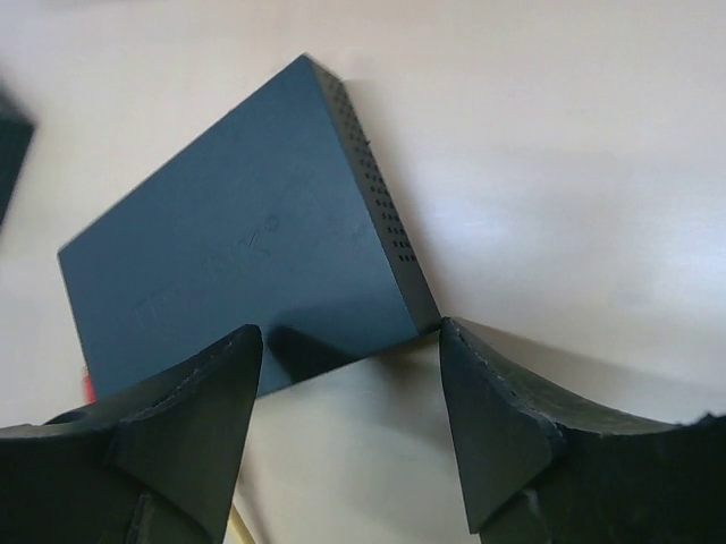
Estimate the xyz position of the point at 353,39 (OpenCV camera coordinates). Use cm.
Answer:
(-0.4, -8.9, 16.7)

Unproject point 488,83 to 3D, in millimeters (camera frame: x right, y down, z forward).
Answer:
(40, -62, 144)

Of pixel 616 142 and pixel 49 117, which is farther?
pixel 49 117

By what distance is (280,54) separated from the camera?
0.601 ft

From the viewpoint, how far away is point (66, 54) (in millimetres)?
257

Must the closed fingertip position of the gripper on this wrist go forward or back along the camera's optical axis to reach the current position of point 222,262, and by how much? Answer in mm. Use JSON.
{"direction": "forward", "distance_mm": 20}

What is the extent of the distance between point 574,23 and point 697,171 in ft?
0.183

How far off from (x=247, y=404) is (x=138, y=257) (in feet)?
0.319

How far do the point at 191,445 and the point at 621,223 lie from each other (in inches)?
4.91

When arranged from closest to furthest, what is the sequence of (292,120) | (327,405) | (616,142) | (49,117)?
(616,142) → (292,120) → (327,405) → (49,117)

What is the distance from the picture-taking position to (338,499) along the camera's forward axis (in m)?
0.176

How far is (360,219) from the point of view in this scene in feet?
0.463

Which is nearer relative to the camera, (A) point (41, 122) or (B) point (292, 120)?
(B) point (292, 120)

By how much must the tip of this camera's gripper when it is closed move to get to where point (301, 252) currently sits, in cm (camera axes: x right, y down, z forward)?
(-1.6, -2.7, 0.3)

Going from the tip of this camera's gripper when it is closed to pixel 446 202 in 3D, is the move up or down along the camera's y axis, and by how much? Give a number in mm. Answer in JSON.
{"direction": "up", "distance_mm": 44}

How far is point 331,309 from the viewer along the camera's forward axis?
0.146 meters

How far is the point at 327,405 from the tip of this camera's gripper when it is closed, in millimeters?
44

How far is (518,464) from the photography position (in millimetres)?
73

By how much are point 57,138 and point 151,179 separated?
0.422ft

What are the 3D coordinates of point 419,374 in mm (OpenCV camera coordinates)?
(19, 35, 158)

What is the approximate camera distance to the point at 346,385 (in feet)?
0.566

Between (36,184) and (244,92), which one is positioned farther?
(36,184)

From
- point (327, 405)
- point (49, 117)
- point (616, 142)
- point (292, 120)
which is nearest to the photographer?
point (616, 142)

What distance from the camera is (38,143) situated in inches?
10.76

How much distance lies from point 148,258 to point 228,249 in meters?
0.045

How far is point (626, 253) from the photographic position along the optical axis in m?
0.127
